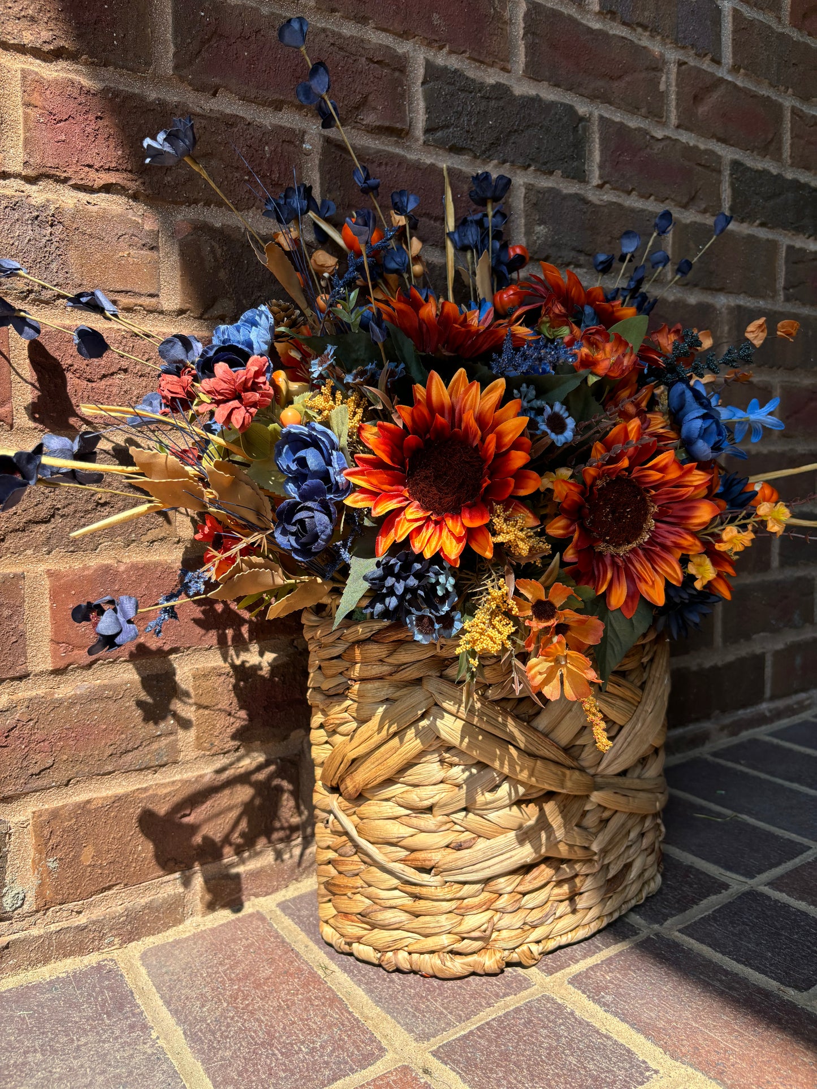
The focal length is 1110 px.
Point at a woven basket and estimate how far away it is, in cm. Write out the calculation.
Pixel: (476, 803)
Endpoints: (316, 767), (659, 845)
Span in the image = sqrt((659 - 316)**2 + (845 - 767)**2) = 352 px
Actual span ~ 22.6 cm
Distance from the camera = focal length * actual span / span in the image = 1110 * 22.6 / 352 = 71.3 cm
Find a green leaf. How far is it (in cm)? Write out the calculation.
Pixel: (618, 632)
Endpoints: (600, 676), (640, 598)
Span in the image = sqrt((640 - 600)**2 + (676 - 598)**2) = 88 px
Actual span ~ 5.5 cm
Distance from the camera = focal length * actual span / span in the image = 1110 * 5.5 / 88 = 69.4 cm
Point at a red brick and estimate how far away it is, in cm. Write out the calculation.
Pixel: (118, 152)
Endpoints: (24, 122), (297, 168)
Span in the image = sqrt((297 - 24)**2 + (168 - 122)**2) = 277 px
Actual span ~ 18.7 cm
Distance from the camera = focal length * actual span / span in the image = 1110 * 18.7 / 277 = 74.9 cm
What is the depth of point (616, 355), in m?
0.69
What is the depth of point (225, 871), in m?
0.82
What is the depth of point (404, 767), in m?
0.70
